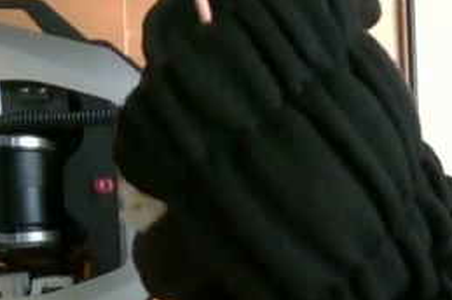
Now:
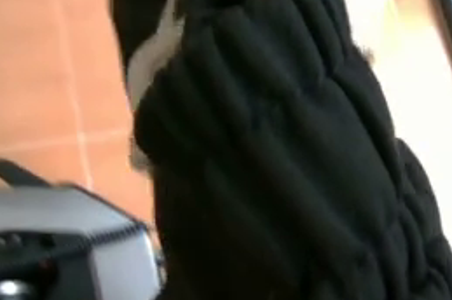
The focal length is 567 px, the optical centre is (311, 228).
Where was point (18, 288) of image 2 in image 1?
[38, 143]
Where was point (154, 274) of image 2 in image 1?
hidden
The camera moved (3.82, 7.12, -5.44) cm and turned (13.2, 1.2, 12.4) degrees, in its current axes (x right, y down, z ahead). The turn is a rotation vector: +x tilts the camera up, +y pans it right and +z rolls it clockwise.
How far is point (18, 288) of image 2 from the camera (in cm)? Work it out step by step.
In image 1: (38, 143)
Lens distortion: small
Corrected for the turn = (38, 143) rotated by (-13.2, -1.2, -12.4) degrees = (24, 336)
Disparity in y = 336 − 288 = 48 px
Pixels from centre = 336 − 228 = 108 px
Depth = (focal length × move down − pixels from centre × move ahead) ÷ disparity = (567 × 7.12 − 108 × (-5.44)) ÷ 48 = (4037.04 − (-587.52)) ÷ 48 = 4624.56 ÷ 48 = 96.3 cm
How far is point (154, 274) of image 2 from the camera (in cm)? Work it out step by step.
In image 1: hidden, so can't triangulate
Depth by eye ≈ 99.9 cm
